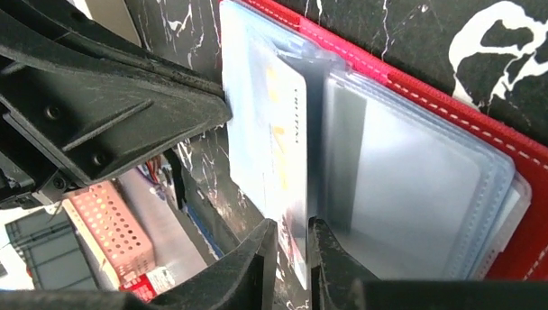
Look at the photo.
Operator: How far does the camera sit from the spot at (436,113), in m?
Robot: around 0.097 metres
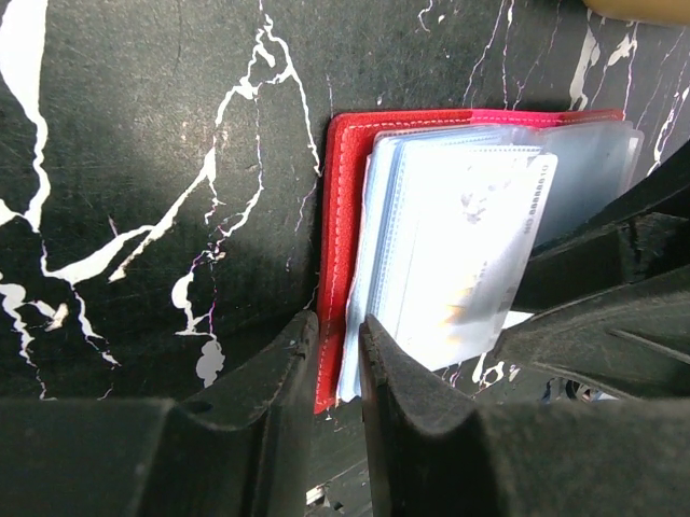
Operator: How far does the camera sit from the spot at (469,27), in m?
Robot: around 0.139 metres
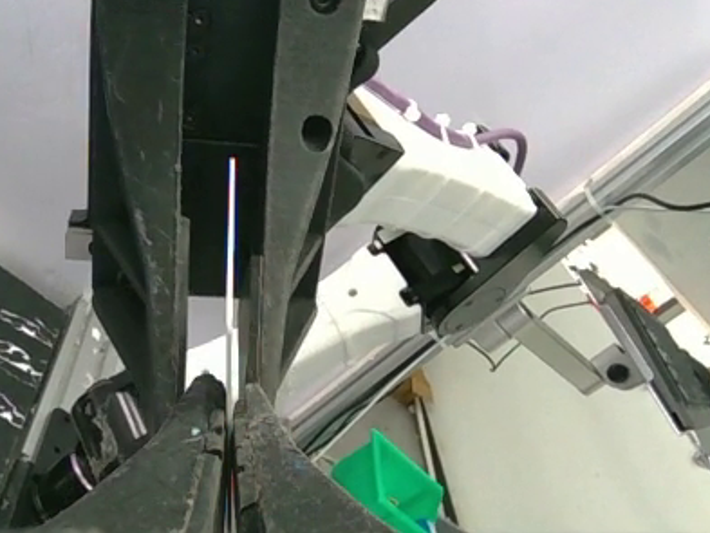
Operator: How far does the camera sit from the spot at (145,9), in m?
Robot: around 0.182 metres
